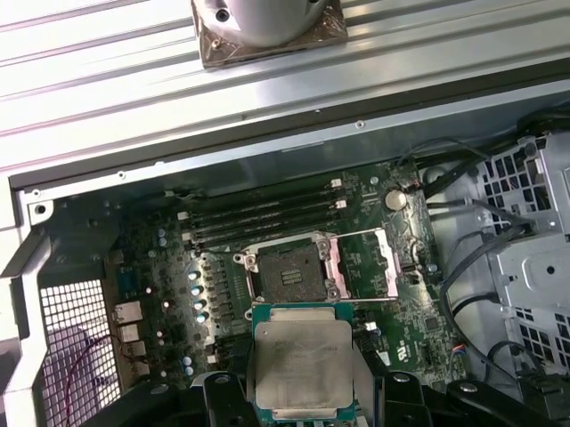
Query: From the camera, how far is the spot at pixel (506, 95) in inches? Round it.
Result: about 8 inches
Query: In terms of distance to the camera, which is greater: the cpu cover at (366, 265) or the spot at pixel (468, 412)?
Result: the cpu cover at (366, 265)
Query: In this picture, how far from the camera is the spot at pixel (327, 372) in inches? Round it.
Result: about 6 inches
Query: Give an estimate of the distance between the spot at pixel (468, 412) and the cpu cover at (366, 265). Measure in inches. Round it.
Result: about 9 inches
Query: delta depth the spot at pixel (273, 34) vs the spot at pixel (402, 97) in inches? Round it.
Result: about 6 inches
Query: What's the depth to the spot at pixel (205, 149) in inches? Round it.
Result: about 8 inches
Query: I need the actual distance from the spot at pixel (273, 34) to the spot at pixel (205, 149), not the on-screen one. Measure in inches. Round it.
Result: about 9 inches
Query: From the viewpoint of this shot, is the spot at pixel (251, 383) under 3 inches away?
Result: no
